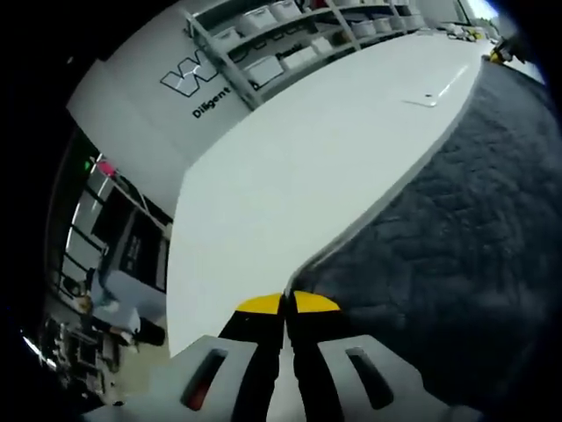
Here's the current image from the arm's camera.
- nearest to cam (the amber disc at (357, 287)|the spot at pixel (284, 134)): No amber disc in this image.
- logo visible: Yes.
